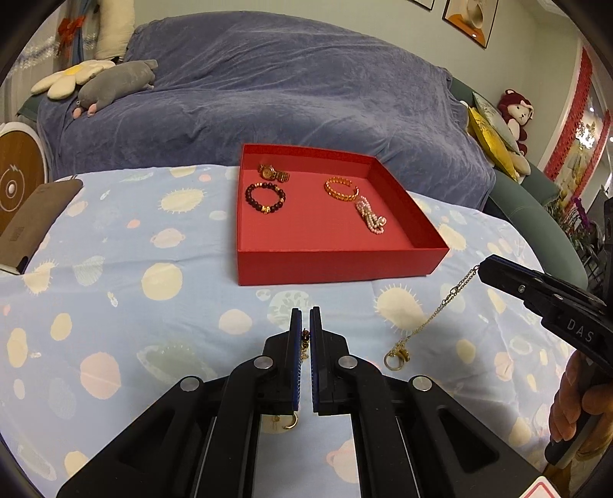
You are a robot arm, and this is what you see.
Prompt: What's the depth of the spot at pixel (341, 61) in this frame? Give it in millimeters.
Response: roughly 880 millimeters

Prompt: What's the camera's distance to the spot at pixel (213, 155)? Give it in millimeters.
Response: roughly 701 millimeters

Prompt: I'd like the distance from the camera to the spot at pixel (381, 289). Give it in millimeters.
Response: roughly 256 millimeters

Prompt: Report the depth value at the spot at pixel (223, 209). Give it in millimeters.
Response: roughly 291 millimeters

